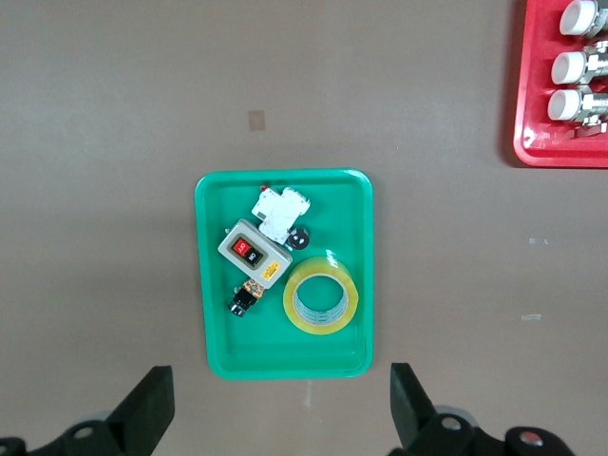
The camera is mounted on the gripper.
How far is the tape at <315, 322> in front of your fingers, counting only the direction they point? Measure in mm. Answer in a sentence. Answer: In the pointing direction, the distance still to close between the jaws and the tape at <315, 322> is 386 millimeters.
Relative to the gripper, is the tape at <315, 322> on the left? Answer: no
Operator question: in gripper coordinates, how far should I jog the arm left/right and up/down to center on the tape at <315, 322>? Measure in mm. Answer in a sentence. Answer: The alignment correction needed for the tape at <315, 322> in the gripper's own frame is 23 millimeters right and 109 millimeters down.
